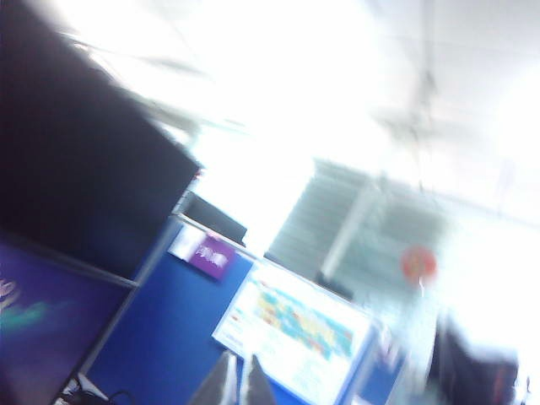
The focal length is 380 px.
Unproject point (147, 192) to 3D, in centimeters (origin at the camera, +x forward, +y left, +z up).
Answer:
(69.6, 23.6, 2.0)

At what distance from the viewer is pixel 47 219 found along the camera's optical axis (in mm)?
570

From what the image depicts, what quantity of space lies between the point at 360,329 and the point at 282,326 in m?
0.166

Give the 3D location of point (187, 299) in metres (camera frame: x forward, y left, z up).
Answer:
(0.938, 0.219, -0.234)

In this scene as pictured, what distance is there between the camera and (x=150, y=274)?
1003 mm

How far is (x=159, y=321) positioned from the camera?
3.103 feet

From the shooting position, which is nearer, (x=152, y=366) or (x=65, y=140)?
(x=65, y=140)

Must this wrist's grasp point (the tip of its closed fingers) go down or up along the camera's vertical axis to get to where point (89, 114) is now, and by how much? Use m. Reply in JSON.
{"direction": "up", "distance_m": 0.166}

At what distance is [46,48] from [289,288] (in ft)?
2.038

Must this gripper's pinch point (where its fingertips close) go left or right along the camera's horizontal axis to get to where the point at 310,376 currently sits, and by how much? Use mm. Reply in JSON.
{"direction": "right", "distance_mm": 75}

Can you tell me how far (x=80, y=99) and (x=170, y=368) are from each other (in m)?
0.636

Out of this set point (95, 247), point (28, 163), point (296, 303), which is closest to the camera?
point (28, 163)

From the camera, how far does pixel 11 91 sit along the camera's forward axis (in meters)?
0.463

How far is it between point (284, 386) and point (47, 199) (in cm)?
55.5

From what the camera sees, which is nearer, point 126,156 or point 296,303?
point 126,156

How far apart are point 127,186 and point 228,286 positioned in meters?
0.366

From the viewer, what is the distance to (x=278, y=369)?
2.602 feet

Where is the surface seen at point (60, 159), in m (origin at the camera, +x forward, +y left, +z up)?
(0.547, 0.308, 0.063)

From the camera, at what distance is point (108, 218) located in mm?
653

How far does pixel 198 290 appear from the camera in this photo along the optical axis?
0.935 meters

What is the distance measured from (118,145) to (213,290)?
44.4 centimetres

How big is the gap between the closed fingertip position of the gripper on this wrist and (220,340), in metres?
0.820

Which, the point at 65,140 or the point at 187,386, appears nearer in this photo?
the point at 65,140

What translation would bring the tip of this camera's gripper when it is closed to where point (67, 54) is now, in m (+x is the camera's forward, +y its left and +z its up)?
(0.402, 0.261, 0.231)

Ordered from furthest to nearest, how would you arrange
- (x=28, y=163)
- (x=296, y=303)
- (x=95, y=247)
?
(x=296, y=303) → (x=95, y=247) → (x=28, y=163)

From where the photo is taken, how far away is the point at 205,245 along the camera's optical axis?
977 mm

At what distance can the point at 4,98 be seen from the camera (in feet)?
1.511
